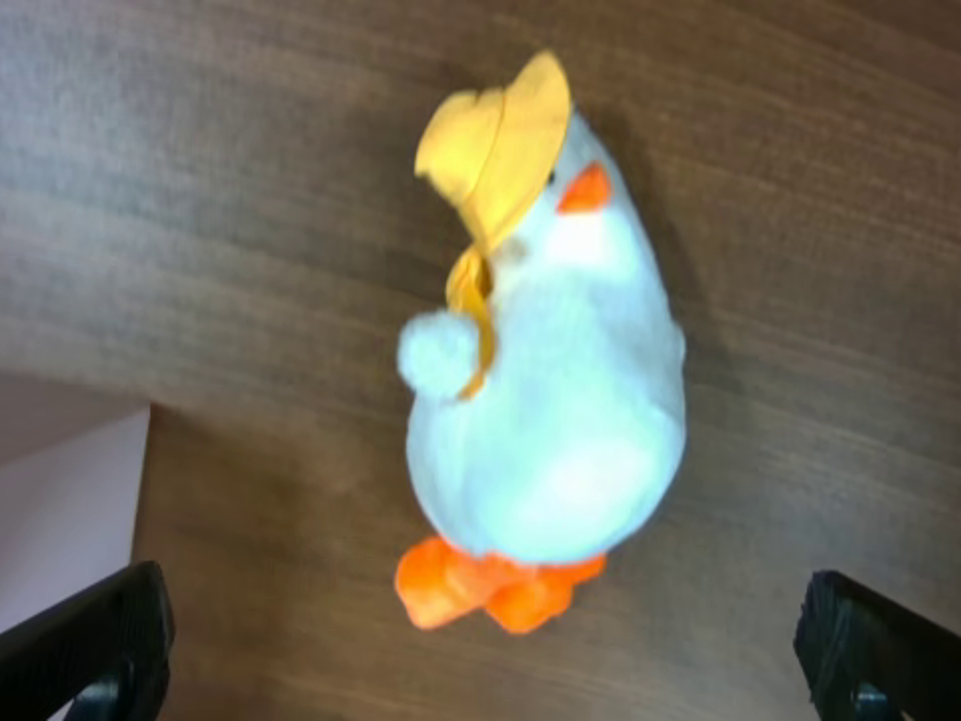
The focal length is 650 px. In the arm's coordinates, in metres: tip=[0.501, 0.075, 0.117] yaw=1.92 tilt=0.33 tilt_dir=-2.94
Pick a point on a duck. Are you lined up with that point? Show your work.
Duck: at (539, 363)
Spot straight below the gripper: (484, 477)
Offset right in the picture ≈ 0.013 m
Offset up in the picture ≈ 0.027 m
Picture right, in the arm's axes = (cos(yaw), sin(yaw)) = (cos(1.92), sin(1.92)) = (-0.342, 0.940)
Picture up, in the arm's axes = (-sin(yaw), cos(yaw)) = (-0.940, -0.342)
Move = offset right · picture right + offset up · picture up = 0.013 · (-0.342, 0.940) + 0.027 · (-0.940, -0.342) = (-0.030, 0.003) m
Target = tip + move = (0.501, 0.075) + (-0.030, 0.003) = (0.471, 0.078) m
Distance to move = √((-0.030)² + 0.003²) = 0.030 m
Lined up (within 0.02 m)? 0.030 ≥ 0.02, so no
